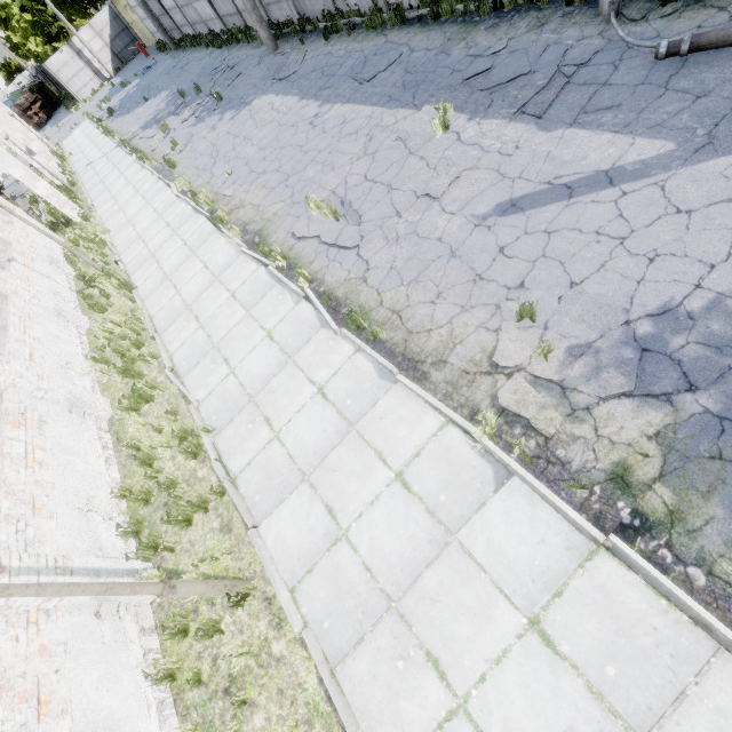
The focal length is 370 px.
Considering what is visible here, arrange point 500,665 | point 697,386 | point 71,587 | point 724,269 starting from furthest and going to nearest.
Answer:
point 724,269 → point 697,386 → point 500,665 → point 71,587

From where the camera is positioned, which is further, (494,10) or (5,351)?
(494,10)

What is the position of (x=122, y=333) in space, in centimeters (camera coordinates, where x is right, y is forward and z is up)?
(-636, 958, 85)

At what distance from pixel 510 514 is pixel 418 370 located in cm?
223

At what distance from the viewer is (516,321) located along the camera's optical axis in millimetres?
4941

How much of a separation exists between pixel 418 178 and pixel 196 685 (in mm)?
8892

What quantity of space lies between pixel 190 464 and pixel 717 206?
28.2 ft

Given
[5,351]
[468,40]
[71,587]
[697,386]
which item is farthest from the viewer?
[468,40]

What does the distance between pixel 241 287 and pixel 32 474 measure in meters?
5.02

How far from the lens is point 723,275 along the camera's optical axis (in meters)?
4.18

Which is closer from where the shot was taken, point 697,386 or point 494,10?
point 697,386

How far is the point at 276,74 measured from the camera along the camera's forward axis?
1461cm

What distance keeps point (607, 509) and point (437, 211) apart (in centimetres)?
543

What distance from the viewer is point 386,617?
4047 millimetres

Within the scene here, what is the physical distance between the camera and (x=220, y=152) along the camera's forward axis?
13.3m

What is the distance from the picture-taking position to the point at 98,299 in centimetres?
1180

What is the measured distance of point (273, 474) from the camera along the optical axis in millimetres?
5602

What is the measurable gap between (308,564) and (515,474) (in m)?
2.80

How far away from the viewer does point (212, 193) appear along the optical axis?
1181cm

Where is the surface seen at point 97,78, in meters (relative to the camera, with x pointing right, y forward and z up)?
(-27.30, 37.25, 29.28)

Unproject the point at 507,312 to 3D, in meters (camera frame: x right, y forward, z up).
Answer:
(1.98, 5.14, 0.75)

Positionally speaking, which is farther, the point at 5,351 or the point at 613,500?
the point at 5,351

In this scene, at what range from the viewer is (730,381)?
370 centimetres
